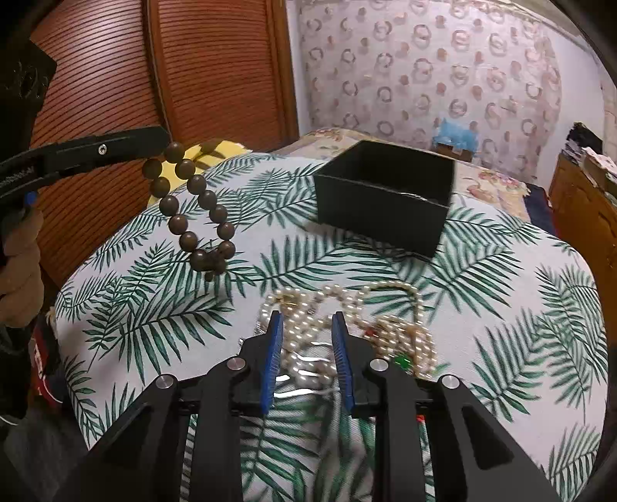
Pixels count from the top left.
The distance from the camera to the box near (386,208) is 7.5in.
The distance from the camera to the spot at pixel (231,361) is 2.9in.
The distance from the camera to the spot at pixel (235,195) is 12.6in.
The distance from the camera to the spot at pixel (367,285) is 7.1in.
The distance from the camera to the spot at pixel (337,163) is 9.5in.
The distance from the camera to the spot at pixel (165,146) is 4.2in.
